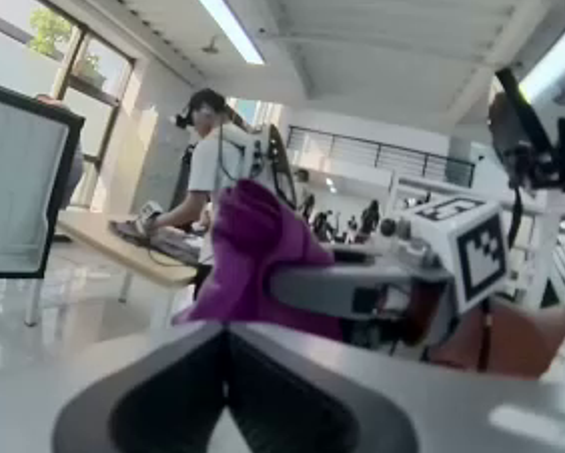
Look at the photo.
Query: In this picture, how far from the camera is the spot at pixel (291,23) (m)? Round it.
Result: 2.4m
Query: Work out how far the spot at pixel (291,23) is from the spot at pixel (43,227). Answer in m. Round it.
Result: 2.7m
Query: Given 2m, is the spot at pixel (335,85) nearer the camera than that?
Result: No
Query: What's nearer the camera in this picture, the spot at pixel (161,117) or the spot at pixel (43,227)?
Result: The spot at pixel (43,227)
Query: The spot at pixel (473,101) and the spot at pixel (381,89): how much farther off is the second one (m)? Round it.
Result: 0.6m
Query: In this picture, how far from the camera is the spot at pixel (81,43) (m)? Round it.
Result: 2.4m
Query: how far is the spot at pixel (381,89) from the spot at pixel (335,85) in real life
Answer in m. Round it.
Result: 0.6m
